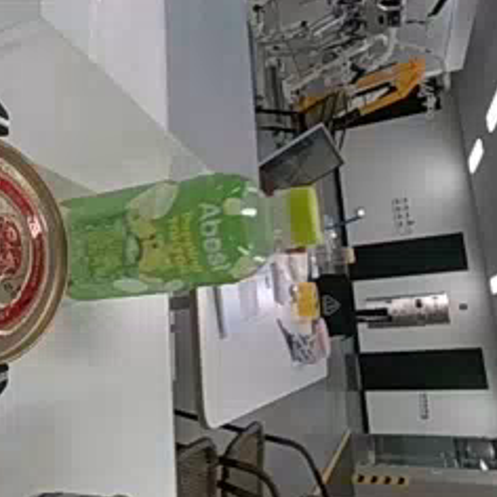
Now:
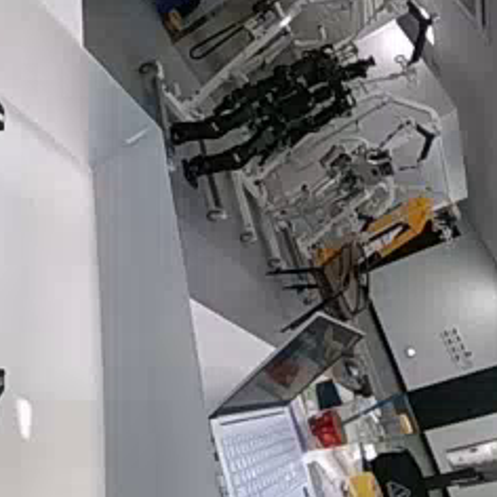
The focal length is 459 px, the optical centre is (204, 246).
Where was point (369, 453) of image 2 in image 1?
[314, 273]
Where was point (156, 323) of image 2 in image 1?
[220, 79]
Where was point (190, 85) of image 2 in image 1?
out of view
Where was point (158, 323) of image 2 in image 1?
[222, 79]
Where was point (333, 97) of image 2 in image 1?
out of view
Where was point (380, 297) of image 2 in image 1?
[347, 156]
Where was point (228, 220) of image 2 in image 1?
hidden
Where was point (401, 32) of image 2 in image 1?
out of view
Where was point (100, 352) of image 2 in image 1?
[165, 99]
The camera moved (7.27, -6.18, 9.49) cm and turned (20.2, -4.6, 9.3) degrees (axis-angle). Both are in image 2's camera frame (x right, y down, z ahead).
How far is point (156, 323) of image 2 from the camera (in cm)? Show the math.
Same point in image 1: (220, 79)
Lens distortion: small
Corrected for the turn = (220, 79) rotated by (-20.2, 4.6, -9.3) degrees = (242, 243)
Parallax in x = 242 - 156 = 86 px
Pixels from centre = 242 - 204 = 38 px
Depth = (focal length * move right - pixels from centre * move ahead) / parallax = (459 * 7.27 - 38 * 9.49) / 86 = (3336.93 - 360.62) / 86 = 2976.31 / 86 = 34.6 cm
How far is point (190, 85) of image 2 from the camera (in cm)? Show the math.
Same point in image 1: out of view, so can't triangulate
Depth by eye ≈ 392.1 cm
